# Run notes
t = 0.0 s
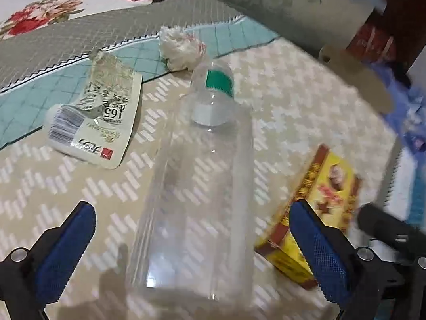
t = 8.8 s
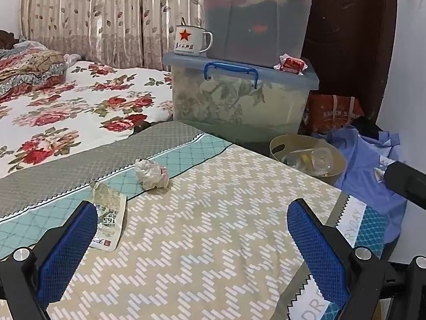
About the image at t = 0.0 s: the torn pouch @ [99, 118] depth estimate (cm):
20
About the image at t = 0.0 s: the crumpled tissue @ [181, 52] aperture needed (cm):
5
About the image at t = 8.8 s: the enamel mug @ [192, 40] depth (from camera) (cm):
68
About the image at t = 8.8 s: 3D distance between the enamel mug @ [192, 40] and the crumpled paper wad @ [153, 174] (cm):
45
